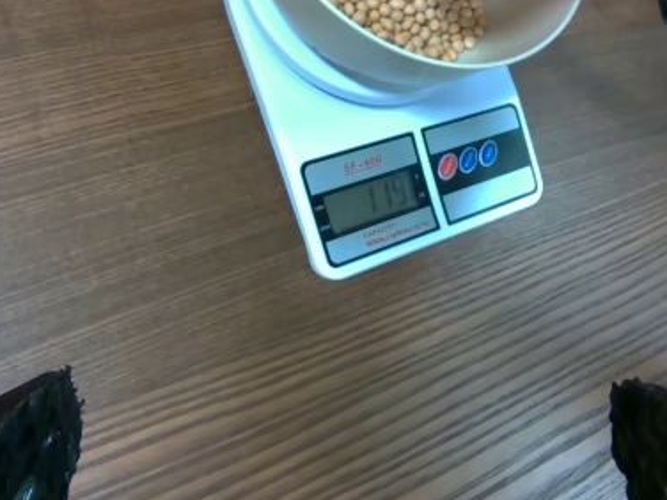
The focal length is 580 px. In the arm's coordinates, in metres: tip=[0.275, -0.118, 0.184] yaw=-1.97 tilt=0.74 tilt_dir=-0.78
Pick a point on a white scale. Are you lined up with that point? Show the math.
White scale: pixel (412, 172)
Going straight down, the gripper lands at: (224, 355)
Offset right in the picture: about 0.092 m
Offset up in the picture: about 0.096 m
Picture right, in the arm's axes = (cos(yaw), sin(yaw)) = (cos(-1.97), sin(-1.97)) = (-0.389, -0.921)
Picture up, in the arm's axes = (-sin(yaw), cos(yaw)) = (0.921, -0.389)
Move = offset right * picture right + offset up * picture up = 0.092 * (-0.389, -0.921) + 0.096 * (0.921, -0.389) = (0.053, -0.122) m
Goal = tip + move = (0.275, -0.118) + (0.053, -0.122) = (0.328, -0.240) m
Distance to move = sqrt(0.053^2 + (-0.122)^2) = 0.133 m
Lined up (within 0.02 m)? 0.133 >= 0.02, so no
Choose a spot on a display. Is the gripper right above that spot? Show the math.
Display: pixel (380, 199)
Going straight down, the gripper lands at: (224, 355)
Offset right in the picture: about 0.074 m
Offset up in the picture: about 0.080 m
Picture right, in the arm's axes = (cos(yaw), sin(yaw)) = (cos(-1.97), sin(-1.97)) = (-0.389, -0.921)
Picture up, in the arm's axes = (-sin(yaw), cos(yaw)) = (0.921, -0.389)
Move = offset right * picture right + offset up * picture up = 0.074 * (-0.389, -0.921) + 0.080 * (0.921, -0.389) = (0.045, -0.099) m
Goal = tip + move = (0.275, -0.118) + (0.045, -0.099) = (0.320, -0.217) m
Distance to move = sqrt(0.045^2 + (-0.099)^2) = 0.109 m
Lined up (within 0.02 m)? 0.109 >= 0.02, so no
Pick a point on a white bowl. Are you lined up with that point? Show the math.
White bowl: pixel (529, 4)
Going straight down, the gripper lands at: (224, 355)
Offset right in the picture: about 0.131 m
Offset up in the picture: about 0.174 m
Picture right, in the arm's axes = (cos(yaw), sin(yaw)) = (cos(-1.97), sin(-1.97)) = (-0.389, -0.921)
Picture up, in the arm's axes = (-sin(yaw), cos(yaw)) = (0.921, -0.389)
Move = offset right * picture right + offset up * picture up = 0.131 * (-0.389, -0.921) + 0.174 * (0.921, -0.389) = (0.109, -0.188) m
Goal = tip + move = (0.275, -0.118) + (0.109, -0.188) = (0.384, -0.306) m
Distance to move = sqrt(0.109^2 + (-0.188)^2) = 0.217 m
Lined up (within 0.02 m)? 0.217 >= 0.02, so no
